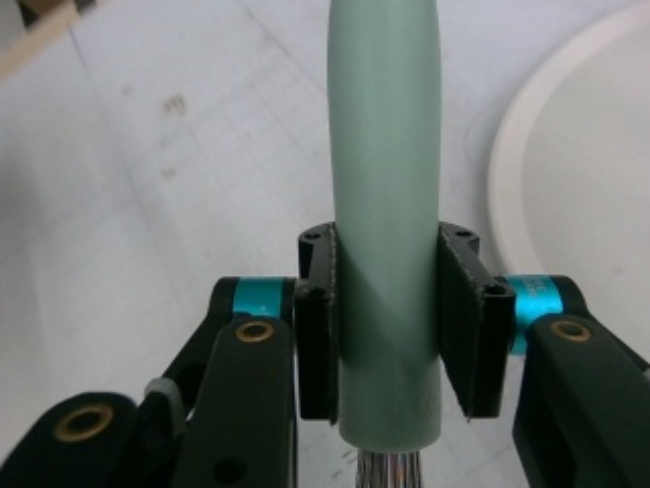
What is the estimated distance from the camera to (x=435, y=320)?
8.4 centimetres

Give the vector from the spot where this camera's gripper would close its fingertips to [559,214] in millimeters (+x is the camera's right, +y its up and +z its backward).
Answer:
(78, 18, -55)

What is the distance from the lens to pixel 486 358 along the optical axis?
0.07 metres

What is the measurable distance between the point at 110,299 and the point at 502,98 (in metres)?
0.23

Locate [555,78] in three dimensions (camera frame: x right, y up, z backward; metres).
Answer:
(0.104, 0.074, -0.194)

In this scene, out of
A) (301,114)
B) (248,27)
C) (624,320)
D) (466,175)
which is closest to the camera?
(624,320)

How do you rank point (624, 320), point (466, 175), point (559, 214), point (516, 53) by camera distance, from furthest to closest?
1. point (516, 53)
2. point (466, 175)
3. point (559, 214)
4. point (624, 320)

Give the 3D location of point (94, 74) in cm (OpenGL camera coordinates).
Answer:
(-17.6, 13.0, -34.2)

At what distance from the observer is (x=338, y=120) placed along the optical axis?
0.255ft

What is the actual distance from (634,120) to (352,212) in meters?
0.16

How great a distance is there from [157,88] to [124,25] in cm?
9.7

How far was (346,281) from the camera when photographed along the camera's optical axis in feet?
0.27

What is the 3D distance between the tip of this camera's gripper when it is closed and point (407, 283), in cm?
3.3

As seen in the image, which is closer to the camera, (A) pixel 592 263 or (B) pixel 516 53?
(A) pixel 592 263

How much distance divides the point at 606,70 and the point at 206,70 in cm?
23.5

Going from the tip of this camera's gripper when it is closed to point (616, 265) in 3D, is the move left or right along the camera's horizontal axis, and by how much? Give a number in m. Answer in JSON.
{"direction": "right", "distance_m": 0.091}

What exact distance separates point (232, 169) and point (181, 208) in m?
0.04

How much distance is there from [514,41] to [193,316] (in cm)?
21.4

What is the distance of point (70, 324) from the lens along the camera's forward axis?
242 millimetres

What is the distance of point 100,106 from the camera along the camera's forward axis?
320mm

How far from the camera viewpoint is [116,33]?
1.171ft

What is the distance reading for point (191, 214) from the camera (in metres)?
0.25

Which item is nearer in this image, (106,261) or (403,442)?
(403,442)

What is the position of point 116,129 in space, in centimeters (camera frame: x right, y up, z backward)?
(-14.1, 7.8, -30.3)

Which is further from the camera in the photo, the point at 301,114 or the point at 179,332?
the point at 301,114

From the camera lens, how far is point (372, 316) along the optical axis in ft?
0.27

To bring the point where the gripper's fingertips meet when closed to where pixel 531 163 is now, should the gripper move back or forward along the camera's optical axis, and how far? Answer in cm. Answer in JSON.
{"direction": "forward", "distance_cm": 6.8}
